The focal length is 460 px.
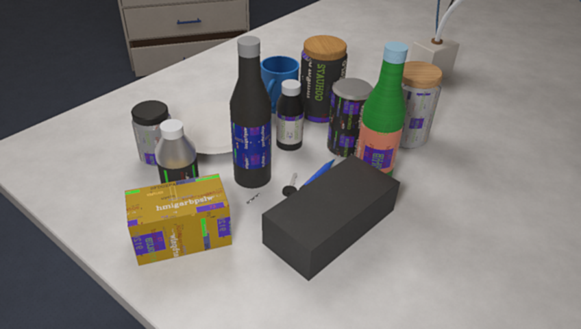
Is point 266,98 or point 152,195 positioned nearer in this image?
point 152,195

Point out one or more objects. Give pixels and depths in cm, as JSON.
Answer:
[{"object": "bottle", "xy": [384, 112], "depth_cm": 63.0}, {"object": "jar", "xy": [419, 101], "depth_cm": 74.5}, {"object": "can", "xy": [347, 115], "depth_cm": 72.9}]

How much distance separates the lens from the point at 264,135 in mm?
667

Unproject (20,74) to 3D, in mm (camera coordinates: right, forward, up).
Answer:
(-1285, 2206, 429)

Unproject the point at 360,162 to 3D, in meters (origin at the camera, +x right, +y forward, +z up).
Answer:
(0.104, 0.686, 0.003)

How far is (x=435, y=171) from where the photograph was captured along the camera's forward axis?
76.7cm

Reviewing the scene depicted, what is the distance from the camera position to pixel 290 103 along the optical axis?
2.436ft

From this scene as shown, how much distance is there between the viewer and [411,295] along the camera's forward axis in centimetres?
57.7

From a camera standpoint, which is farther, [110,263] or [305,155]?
[305,155]

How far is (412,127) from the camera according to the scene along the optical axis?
30.62 inches

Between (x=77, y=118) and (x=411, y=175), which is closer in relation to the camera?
(x=411, y=175)

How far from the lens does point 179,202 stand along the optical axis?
1.923 feet

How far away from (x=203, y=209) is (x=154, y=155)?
0.665 feet

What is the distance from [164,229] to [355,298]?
251 mm

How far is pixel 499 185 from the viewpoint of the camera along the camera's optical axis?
0.745m

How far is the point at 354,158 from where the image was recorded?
0.693 meters

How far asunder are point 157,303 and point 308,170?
0.319 m

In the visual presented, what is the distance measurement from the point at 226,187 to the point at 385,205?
24.4 cm
